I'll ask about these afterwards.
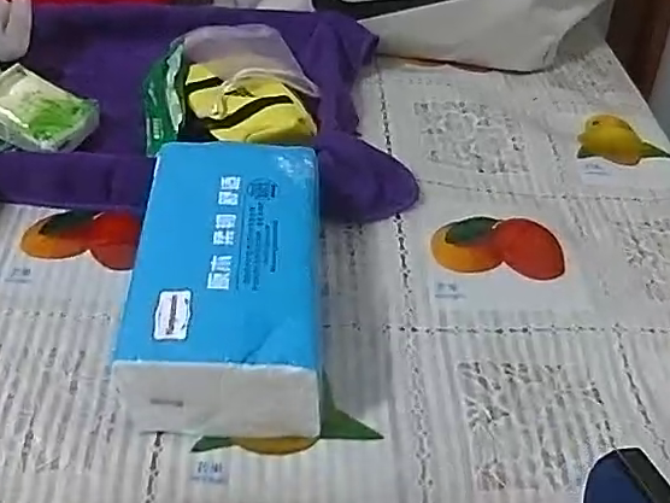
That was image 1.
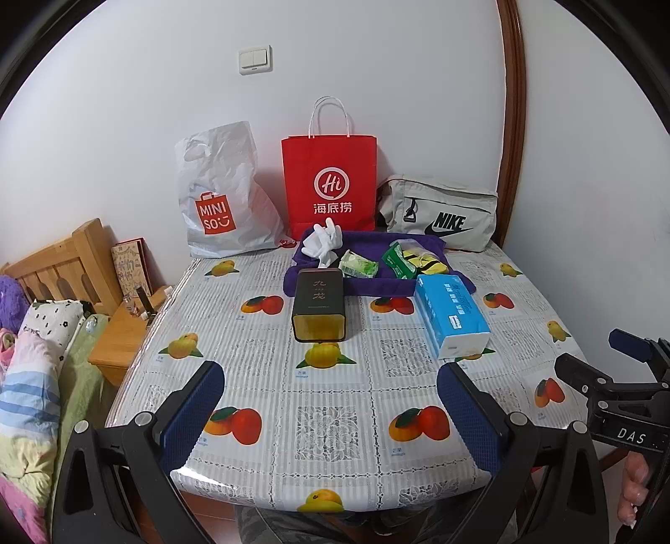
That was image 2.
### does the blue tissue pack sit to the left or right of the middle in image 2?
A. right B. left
A

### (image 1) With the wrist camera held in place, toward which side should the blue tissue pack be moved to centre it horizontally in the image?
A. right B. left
A

